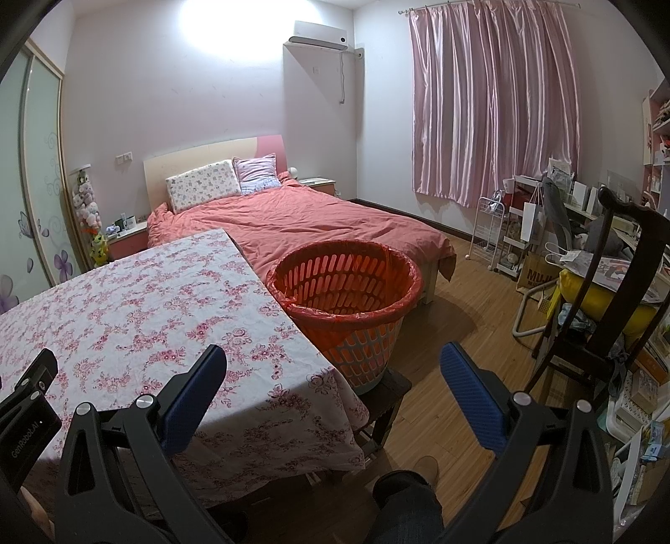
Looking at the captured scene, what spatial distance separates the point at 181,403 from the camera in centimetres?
6.5

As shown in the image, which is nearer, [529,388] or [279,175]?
[529,388]

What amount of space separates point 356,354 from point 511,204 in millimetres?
1854

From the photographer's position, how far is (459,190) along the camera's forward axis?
2230 millimetres

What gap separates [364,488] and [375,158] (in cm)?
323.2

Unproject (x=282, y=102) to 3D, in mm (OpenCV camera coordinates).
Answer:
(-580, -1861, 2323)

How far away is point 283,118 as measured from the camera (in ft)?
7.942

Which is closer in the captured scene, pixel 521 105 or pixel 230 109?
pixel 521 105

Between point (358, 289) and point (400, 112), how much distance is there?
2.741 meters

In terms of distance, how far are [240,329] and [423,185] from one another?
2.697 meters

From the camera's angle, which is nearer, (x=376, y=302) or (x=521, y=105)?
(x=376, y=302)

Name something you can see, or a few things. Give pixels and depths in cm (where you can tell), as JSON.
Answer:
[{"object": "thin glossy red plastic bag", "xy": [348, 310]}, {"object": "basket", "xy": [356, 335], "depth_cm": 35.7}, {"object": "curtain", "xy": [494, 105], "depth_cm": 154.3}, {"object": "duvet", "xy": [302, 218], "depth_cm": 156.1}, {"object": "floor", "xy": [461, 335]}]

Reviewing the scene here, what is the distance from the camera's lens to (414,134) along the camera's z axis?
2355 millimetres

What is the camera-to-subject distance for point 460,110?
1.841m

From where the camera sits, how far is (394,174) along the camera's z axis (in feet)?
9.435

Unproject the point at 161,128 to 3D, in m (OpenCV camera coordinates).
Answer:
(-1.611, -1.335, 1.689)

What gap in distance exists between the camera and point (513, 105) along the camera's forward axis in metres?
1.424

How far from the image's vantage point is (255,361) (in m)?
0.261
